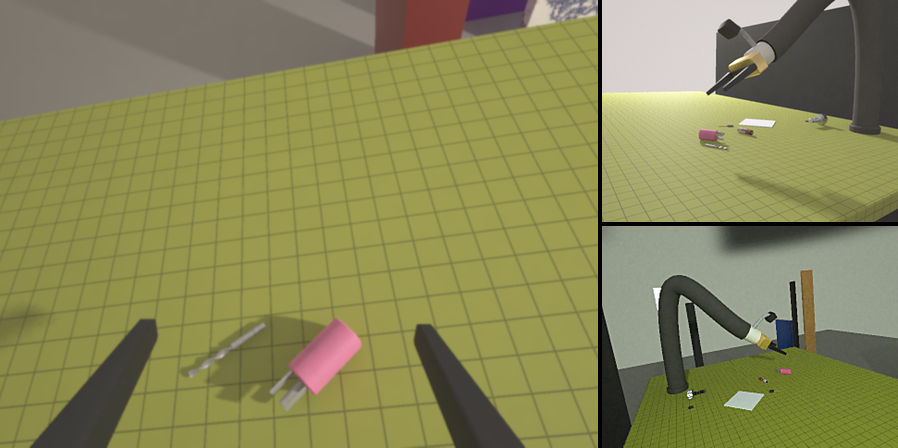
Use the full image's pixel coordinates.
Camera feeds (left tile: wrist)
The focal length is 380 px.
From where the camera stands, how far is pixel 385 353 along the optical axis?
0.809 feet

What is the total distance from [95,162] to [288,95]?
8.21 inches

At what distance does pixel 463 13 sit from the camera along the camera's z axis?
1028 millimetres

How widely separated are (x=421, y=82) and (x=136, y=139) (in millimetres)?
295

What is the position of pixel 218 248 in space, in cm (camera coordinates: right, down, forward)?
(-6.6, 2.0, 30.8)

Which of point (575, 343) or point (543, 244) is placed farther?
point (543, 244)

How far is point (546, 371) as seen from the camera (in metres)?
0.227

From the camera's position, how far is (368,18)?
6.214 ft

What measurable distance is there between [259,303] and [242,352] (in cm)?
3.6

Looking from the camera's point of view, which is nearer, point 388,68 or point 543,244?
point 543,244

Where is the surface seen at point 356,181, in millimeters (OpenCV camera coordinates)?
(49, -36, 322)

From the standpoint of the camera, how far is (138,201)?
34.8 cm

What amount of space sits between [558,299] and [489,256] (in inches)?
1.92

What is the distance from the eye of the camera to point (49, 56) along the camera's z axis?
217.3 centimetres

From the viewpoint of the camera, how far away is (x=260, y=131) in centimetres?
37.0

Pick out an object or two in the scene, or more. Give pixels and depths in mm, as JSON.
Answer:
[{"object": "charger", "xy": [320, 362], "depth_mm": 226}]

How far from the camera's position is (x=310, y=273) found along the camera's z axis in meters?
0.284
